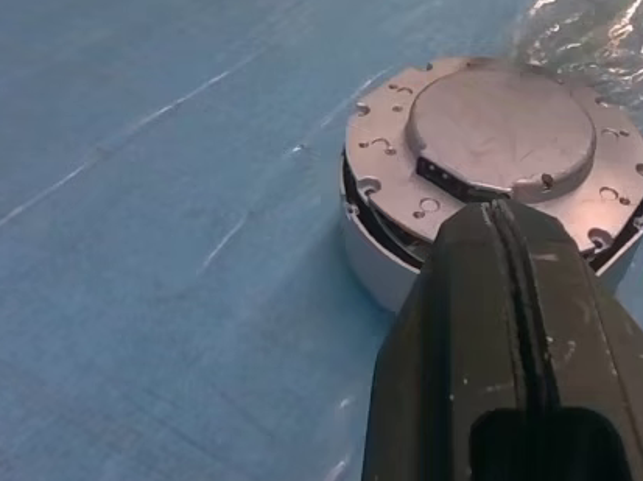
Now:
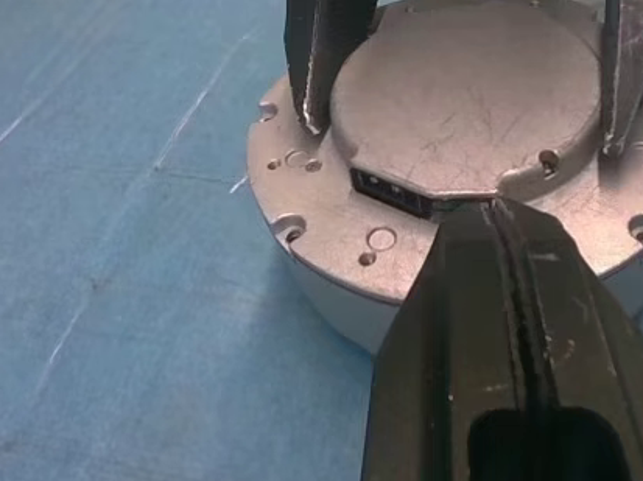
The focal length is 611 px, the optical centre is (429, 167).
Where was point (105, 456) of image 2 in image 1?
[243, 323]
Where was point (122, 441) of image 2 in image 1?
[257, 317]
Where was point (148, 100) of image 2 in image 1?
[305, 97]
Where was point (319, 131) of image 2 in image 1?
moved
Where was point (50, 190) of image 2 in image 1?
[224, 140]
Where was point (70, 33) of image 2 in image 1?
[251, 33]
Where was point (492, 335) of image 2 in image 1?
on the gripper
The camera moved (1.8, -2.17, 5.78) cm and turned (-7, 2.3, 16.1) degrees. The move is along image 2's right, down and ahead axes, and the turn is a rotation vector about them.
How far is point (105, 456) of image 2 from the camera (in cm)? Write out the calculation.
Same point in image 1: (243, 323)
Lens distortion: too large to triangulate
Estimated depth: about 12.6 cm
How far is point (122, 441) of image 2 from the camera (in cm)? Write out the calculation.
Same point in image 1: (257, 317)
Lens distortion: too large to triangulate
Estimated depth: about 12.8 cm
